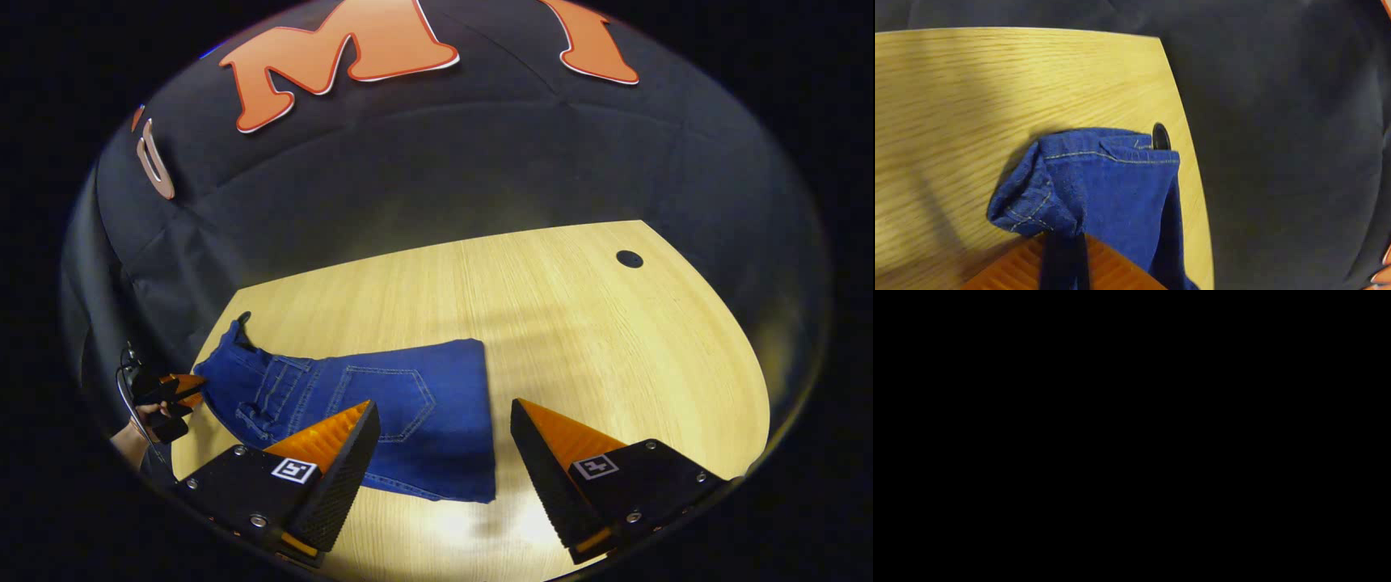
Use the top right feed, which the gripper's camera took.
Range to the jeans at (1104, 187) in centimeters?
around 17.6 cm

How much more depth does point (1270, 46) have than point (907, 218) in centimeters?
around 25.7 cm

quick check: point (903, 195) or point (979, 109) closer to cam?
point (903, 195)

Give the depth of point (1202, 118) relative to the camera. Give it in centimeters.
around 42.6 cm

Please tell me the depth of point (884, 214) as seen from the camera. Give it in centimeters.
around 6.7 cm

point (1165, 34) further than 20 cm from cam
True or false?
true

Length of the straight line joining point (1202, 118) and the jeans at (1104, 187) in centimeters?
around 29.3 cm

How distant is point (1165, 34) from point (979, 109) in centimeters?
around 34.3 cm

